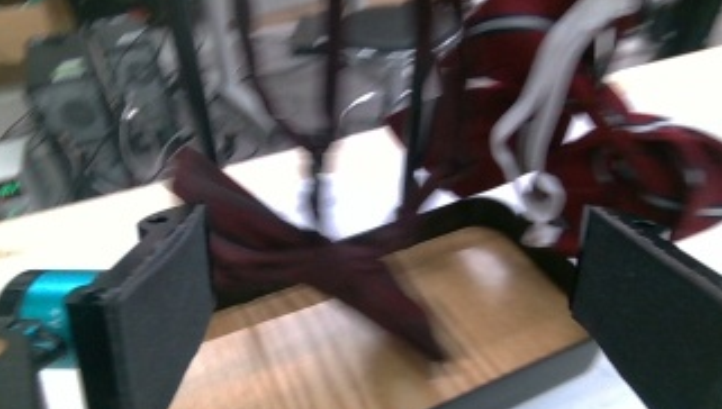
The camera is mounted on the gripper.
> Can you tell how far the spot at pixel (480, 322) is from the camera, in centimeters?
22.8cm
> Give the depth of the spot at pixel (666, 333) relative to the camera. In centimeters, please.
7.9cm
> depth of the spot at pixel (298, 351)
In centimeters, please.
21.3cm
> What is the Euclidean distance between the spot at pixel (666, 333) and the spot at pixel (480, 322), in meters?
0.153m
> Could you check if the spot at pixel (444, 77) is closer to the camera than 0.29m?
yes
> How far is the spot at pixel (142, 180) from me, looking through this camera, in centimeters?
139.8cm
